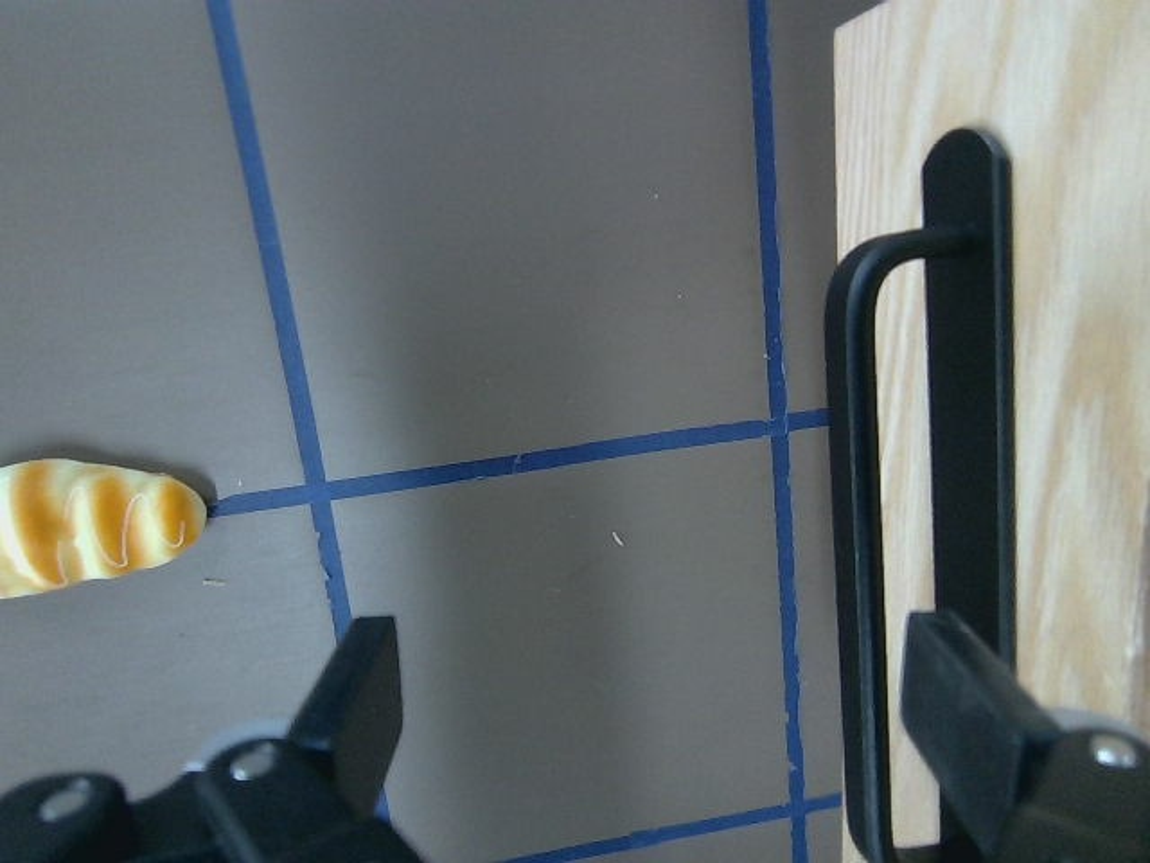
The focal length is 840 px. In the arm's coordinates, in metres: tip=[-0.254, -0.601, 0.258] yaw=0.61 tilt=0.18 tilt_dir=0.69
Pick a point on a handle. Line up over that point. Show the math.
Handle: at (964, 234)
Where the gripper would land: (531, 406)
Error right in the picture ≈ 0.090 m
Error up in the picture ≈ 0.075 m
Picture right, in the arm's axes = (cos(yaw), sin(yaw)) = (cos(0.61), sin(0.61)) = (0.820, 0.573)
Picture up, in the arm's axes = (-sin(yaw), cos(yaw)) = (-0.573, 0.820)
Move = error right * picture right + error up * picture up = 0.090 * (0.820, 0.573) + 0.075 * (-0.573, 0.820) = (0.031, 0.113) m
Goal = tip + move = (-0.254, -0.601) + (0.031, 0.113) = (-0.223, -0.488) m
Distance to move = sqrt(0.031^2 + 0.113^2) = 0.117 m
Already lined up (within 0.02 m)? 0.117 >= 0.02, so no
